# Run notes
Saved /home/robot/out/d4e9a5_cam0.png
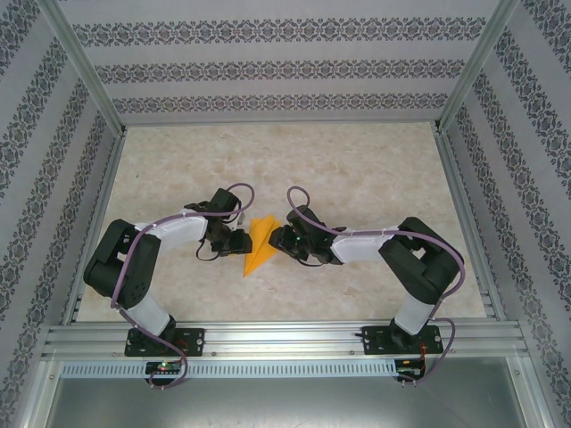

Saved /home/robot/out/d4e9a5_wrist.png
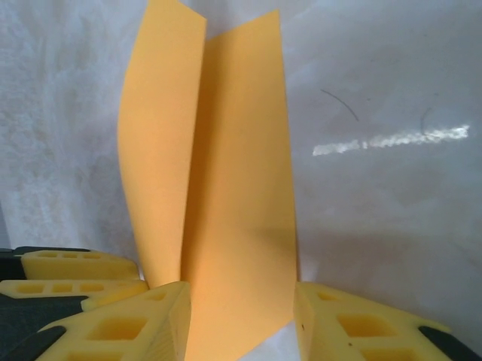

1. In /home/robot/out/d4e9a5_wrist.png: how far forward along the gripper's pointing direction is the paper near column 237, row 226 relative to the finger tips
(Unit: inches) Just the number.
1.0
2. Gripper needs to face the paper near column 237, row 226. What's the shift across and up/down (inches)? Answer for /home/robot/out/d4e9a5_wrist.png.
left 0.1 / up 0.4
